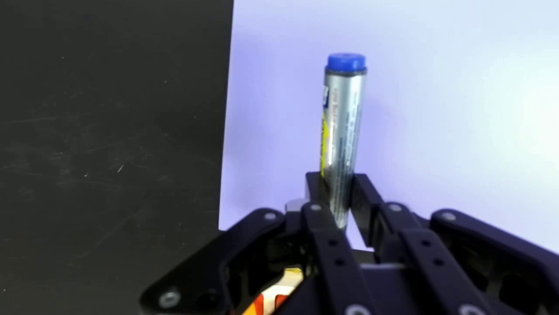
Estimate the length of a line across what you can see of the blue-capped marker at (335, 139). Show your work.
Actual size ≈ 1.6 cm
Edges: (322, 138), (357, 141)
Size in the image = √((357 - 322)² + (141 - 138)²) = 35 px
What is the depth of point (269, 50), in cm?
20.0
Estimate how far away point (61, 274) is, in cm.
31.1
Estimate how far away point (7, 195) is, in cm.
26.6
